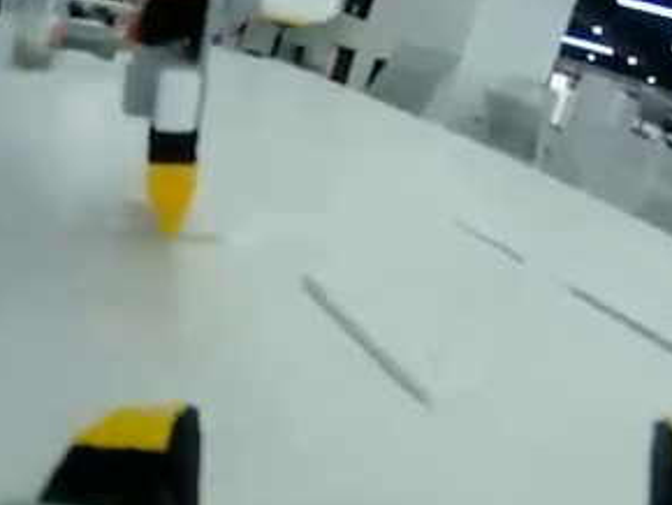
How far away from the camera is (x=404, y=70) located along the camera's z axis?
69.31 inches

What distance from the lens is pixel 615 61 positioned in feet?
14.255

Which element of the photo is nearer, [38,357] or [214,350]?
[38,357]

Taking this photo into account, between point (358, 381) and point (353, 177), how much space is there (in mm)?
320

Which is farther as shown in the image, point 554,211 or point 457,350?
point 554,211

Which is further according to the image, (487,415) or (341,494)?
(487,415)

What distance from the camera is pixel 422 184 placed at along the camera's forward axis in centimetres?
56.0

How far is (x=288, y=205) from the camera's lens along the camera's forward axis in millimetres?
361

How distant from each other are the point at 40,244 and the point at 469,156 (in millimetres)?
821

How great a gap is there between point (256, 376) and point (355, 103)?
1.081 m

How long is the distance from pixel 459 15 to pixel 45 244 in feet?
9.695

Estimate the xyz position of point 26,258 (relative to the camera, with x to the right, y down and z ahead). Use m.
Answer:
(-0.142, 0.007, 0.191)

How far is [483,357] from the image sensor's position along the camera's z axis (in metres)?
0.236

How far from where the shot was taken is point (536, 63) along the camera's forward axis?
9.959ft

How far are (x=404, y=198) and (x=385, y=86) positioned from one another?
1.463 meters

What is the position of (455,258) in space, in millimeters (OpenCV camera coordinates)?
(89, 5, 359)

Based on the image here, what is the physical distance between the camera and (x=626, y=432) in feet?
0.641

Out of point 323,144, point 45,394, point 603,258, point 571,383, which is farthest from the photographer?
point 323,144

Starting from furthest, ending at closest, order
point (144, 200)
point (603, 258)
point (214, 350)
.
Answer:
1. point (603, 258)
2. point (144, 200)
3. point (214, 350)

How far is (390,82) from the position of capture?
179.7 centimetres

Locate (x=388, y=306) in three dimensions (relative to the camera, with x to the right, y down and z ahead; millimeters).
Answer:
(27, 29, 259)

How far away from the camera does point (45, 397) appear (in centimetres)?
13.1

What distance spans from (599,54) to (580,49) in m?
0.215
